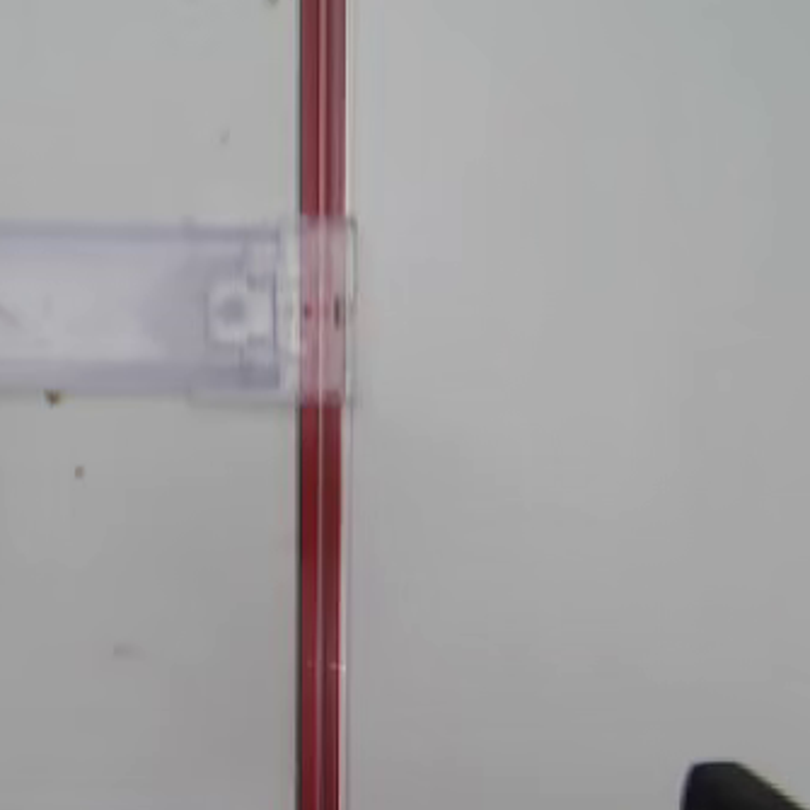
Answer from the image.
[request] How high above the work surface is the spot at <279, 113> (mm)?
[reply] Approx. 0 millimetres.
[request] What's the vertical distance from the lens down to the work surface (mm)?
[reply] Approx. 264 millimetres.
